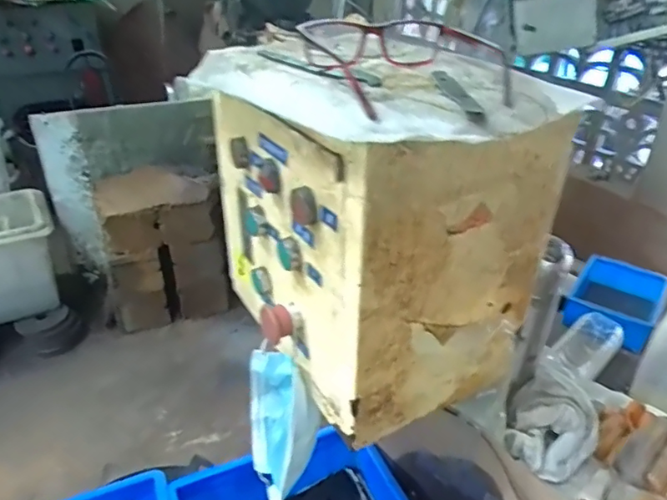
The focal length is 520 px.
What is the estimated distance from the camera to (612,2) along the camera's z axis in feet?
7.523

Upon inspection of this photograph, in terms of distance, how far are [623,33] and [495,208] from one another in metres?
2.463

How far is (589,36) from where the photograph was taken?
90.14 inches

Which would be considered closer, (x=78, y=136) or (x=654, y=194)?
(x=78, y=136)

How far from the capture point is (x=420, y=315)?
0.420 metres

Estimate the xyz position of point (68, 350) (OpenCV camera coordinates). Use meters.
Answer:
(-1.029, 0.388, 2.010)

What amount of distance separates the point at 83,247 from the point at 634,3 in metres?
2.591

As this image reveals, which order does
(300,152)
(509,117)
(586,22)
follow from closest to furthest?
(509,117) < (300,152) < (586,22)

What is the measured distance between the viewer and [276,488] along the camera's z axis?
527 mm

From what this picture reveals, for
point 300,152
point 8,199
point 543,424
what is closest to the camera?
point 300,152

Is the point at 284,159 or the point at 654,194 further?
the point at 654,194

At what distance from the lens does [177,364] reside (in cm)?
190.8

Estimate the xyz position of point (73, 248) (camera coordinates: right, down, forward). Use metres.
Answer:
(-1.109, -0.007, 2.217)

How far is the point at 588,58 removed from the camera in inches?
99.30

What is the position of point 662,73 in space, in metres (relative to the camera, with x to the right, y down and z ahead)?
(1.434, -0.768, 2.267)

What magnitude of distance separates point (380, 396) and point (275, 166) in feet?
0.702

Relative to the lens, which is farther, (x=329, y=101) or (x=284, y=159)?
(x=284, y=159)

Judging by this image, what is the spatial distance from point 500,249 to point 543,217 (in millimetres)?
48

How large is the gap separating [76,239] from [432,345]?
2.143m

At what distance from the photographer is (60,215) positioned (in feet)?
7.797

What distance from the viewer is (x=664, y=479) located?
540mm

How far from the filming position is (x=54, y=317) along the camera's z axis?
1.975 m

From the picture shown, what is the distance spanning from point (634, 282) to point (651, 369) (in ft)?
0.899
